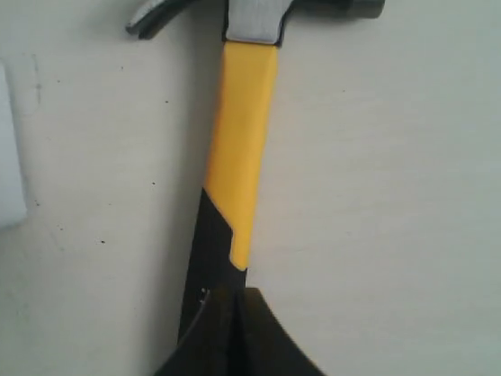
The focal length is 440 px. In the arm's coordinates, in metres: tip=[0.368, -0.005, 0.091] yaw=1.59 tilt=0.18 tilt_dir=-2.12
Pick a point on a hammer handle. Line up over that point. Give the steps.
Hammer handle: at (222, 240)
Where the gripper would land: (263, 211)
Error right in the image ≈ -0.018 m
Error up in the image ≈ -0.010 m
Image right, in the arm's axes = (cos(yaw), sin(yaw)) = (cos(1.59), sin(1.59)) = (-0.019, 1.000)
Image up, in the arm's axes = (-sin(yaw), cos(yaw)) = (-1.000, -0.019)
Move = error right × image right + error up × image up = -0.018 × (-0.019, 1.000) + (-0.010) × (-1.000, -0.019) = (0.010, -0.018) m
Target = tip + move = (0.368, -0.005) + (0.010, -0.018) = (0.378, -0.023) m
Length of the move = √(0.010² + (-0.018)²) = 0.021 m
Lined up before the move (within 0.02 m)? 0.021 ≥ 0.02, so no
